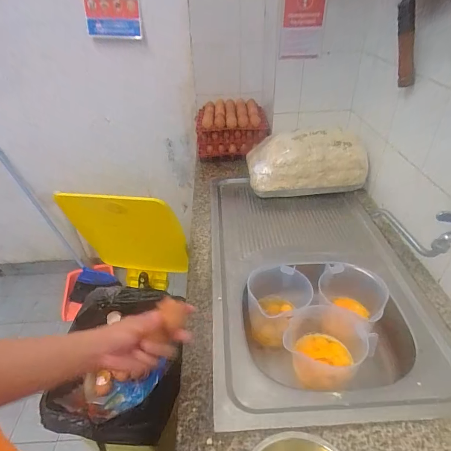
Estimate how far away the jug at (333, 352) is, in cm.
71.7
